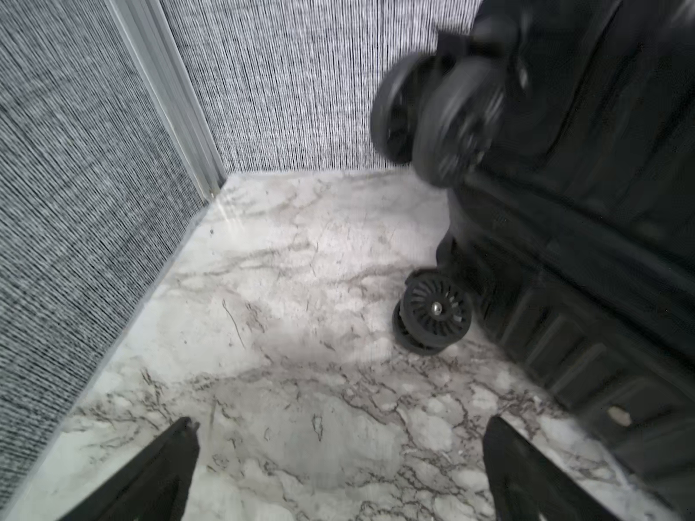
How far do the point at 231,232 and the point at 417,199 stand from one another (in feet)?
0.780

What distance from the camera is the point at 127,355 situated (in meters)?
0.255

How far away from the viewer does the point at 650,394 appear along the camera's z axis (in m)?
0.143

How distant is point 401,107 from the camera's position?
14.5 centimetres

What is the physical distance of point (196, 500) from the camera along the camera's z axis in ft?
0.606

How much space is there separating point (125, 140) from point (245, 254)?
0.197m

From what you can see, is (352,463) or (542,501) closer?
(542,501)

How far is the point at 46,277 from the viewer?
257mm

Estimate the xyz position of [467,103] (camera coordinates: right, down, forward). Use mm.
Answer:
(51, -63, 128)

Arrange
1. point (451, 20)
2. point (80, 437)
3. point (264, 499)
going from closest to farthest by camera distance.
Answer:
point (264, 499) → point (80, 437) → point (451, 20)

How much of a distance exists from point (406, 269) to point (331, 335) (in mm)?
102

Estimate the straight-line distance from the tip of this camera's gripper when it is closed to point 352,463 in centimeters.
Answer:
12.6

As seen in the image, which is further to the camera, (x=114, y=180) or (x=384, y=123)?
(x=114, y=180)

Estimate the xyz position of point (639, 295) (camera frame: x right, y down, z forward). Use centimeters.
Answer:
(12.0, 1.4, 12.7)

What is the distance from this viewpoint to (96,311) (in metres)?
0.303

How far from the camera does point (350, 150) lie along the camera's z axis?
447mm

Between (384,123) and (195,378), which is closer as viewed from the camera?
(384,123)

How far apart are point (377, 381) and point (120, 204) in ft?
1.133

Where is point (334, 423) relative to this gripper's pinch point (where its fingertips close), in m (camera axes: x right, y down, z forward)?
(-0.005, 0.060, 0.117)

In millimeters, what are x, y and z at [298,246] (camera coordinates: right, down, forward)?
(-58, -14, 335)

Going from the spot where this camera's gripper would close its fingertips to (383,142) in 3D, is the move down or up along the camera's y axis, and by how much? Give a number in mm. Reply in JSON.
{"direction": "up", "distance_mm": 108}

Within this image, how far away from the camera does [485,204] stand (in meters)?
0.180

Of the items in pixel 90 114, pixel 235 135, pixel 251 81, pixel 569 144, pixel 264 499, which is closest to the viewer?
pixel 569 144

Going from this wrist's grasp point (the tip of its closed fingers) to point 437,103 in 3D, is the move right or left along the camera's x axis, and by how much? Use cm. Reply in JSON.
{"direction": "right", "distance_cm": 4.3}

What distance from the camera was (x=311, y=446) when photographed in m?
0.202

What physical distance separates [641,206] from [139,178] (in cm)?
45.1

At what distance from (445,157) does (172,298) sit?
0.290 meters
